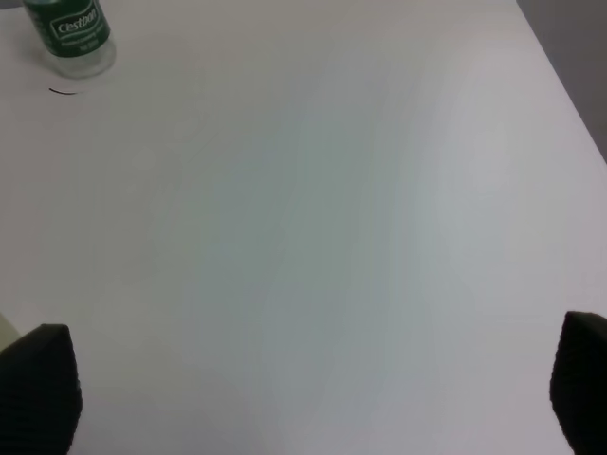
Operator: distance from camera to the bottle seen at (73, 60)?
Robot: 47.6 centimetres
Operator: what is distance between pixel (305, 414) and pixel (350, 328)
Robot: 6.0 centimetres
Operator: Need the closer of the green label seen at (65, 27) and pixel (25, 334) to the camera.
Robot: pixel (25, 334)
Operator: I'd like the distance from the camera to pixel (350, 328).
Robot: 35.8 centimetres
Operator: Pixel (574, 418) and pixel (516, 105): which is further from the camera?
Robot: pixel (516, 105)
Operator: Give me the depth of pixel (44, 184).
Robot: 41.4 centimetres
Operator: Calculate the distance from the green label seen at (65, 27) to the bottle seen at (73, 60).
Robot: 3.1 centimetres
Operator: What's the distance between pixel (44, 184) and pixel (574, 418)?
Robot: 38.9 centimetres
